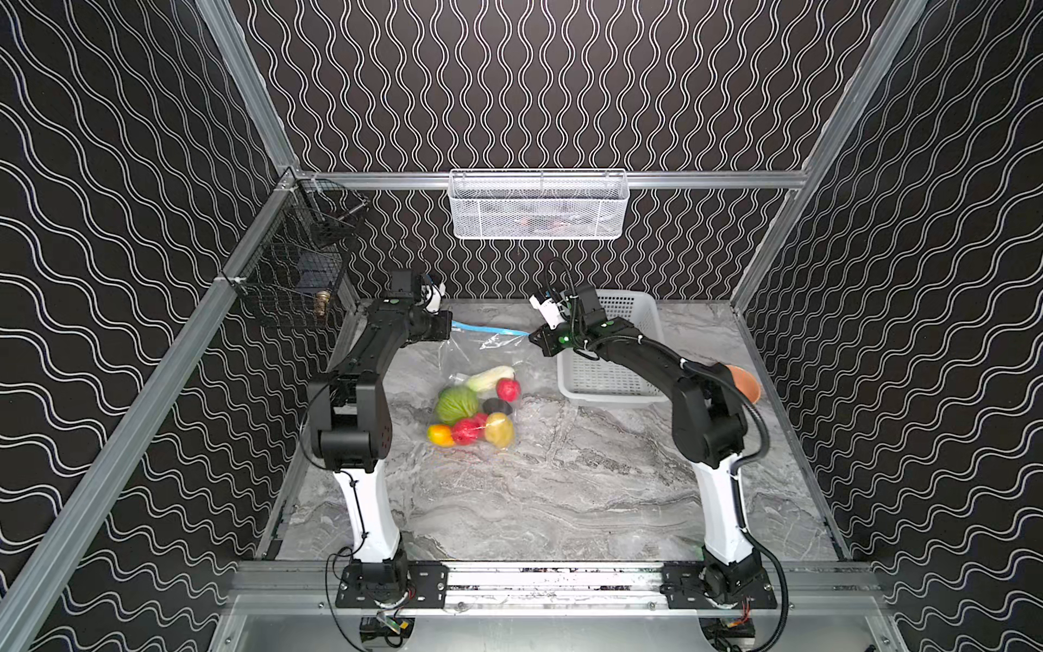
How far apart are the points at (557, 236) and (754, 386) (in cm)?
58.8
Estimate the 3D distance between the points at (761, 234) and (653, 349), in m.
0.67
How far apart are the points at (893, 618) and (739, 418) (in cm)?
53.3
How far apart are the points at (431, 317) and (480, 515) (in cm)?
42.7
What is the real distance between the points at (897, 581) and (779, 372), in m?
0.51
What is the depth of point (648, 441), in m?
0.95
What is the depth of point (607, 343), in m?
0.73
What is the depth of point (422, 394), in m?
1.03
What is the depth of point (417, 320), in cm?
76.4
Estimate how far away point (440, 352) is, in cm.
96.5
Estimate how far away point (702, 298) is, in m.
1.25
